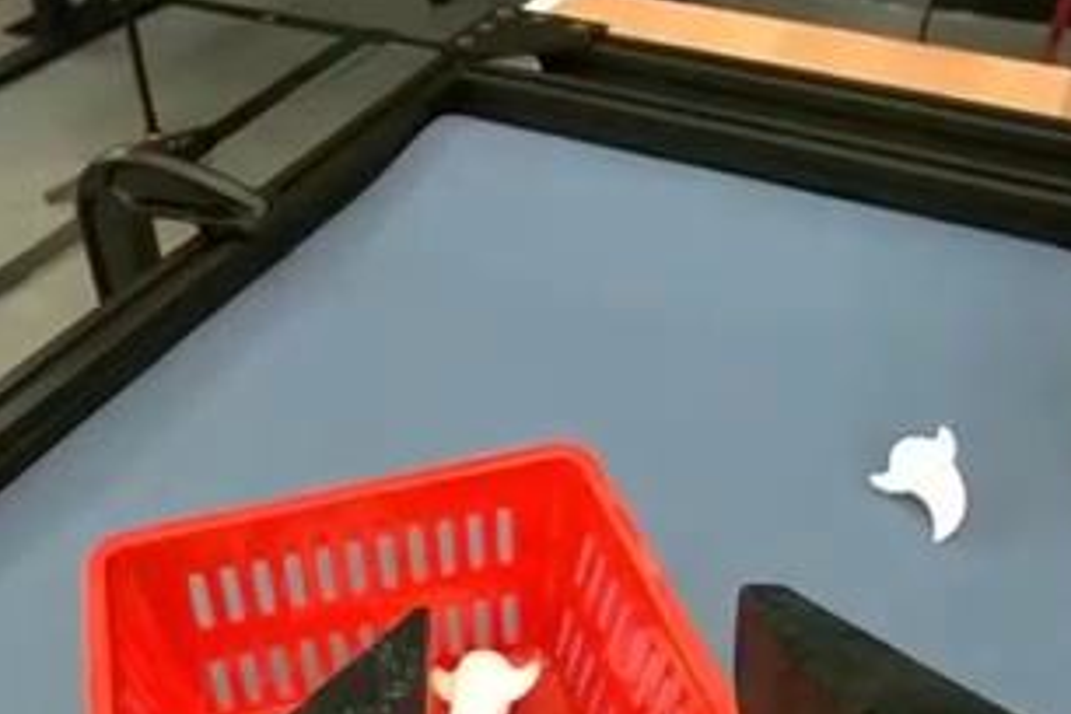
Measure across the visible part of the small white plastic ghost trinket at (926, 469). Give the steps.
Actual size ≈ 2.5 cm
Endpoints: (896, 443), (964, 503)
Size in the image = √((964 - 896)² + (503 - 443)²) = 91 px
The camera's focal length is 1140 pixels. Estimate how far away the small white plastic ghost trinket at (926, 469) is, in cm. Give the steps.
Distance from the camera = focal length × actual size / size in the image = 1140 × 2.5 / 91 = 31.3 cm
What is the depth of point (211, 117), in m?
2.341
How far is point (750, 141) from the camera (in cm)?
45.9
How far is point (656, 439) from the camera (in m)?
0.344
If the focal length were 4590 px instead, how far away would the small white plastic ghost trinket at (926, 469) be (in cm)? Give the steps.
Distance from the camera = focal length × actual size / size in the image = 4590 × 2.5 / 91 = 126.1 cm
